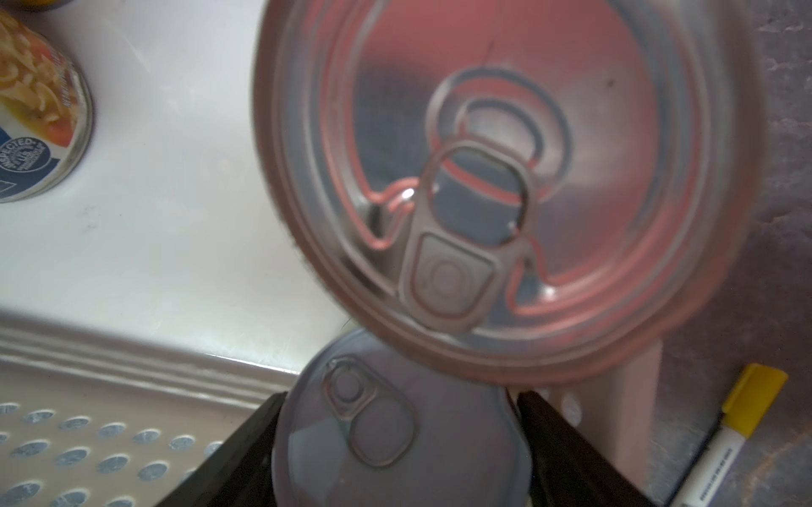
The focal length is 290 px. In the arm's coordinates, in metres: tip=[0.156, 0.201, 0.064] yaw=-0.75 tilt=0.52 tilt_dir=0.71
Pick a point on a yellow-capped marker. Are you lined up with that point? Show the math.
Yellow-capped marker: at (725, 434)
Where the gripper would land: (395, 355)
Gap right in the image ≈ 0.185 m
Gap up in the image ≈ -0.041 m
Image right, in the arm's axes = (cos(yaw), sin(yaw)) = (cos(-0.75), sin(-0.75)) = (0.732, -0.682)
Image up, in the arm's axes = (-sin(yaw), cos(yaw)) = (0.682, 0.732)
Move = gap right · image right + gap up · image up = 0.185 · (0.732, -0.682) + (-0.041) · (0.682, 0.732) = (0.107, -0.156) m
Target = tip + move = (0.156, 0.201) + (0.107, -0.156) = (0.263, 0.045) m
Length of the move = √(0.107² + (-0.156)²) = 0.189 m
Lined up (within 0.02 m)? 0.189 ≥ 0.02, so no
